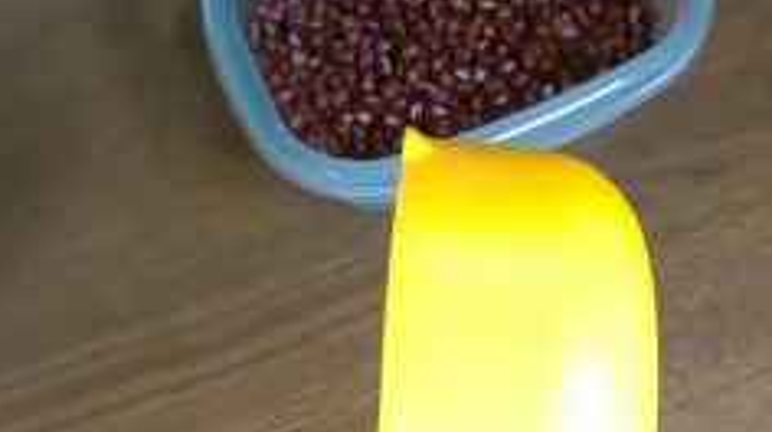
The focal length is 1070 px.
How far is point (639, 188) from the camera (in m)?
0.400
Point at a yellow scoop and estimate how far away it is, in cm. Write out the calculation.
Pixel: (518, 414)
Edge pixels: (384, 386), (655, 402)
Size in the image = sqrt((655 - 384)^2 + (402 - 386)^2) = 271 px
Physical size: about 2.5 cm
Depth = focal length * physical size / size in the image = 1070 * 2.5 / 271 = 9.9 cm
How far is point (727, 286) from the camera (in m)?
0.388
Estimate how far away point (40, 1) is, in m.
0.433
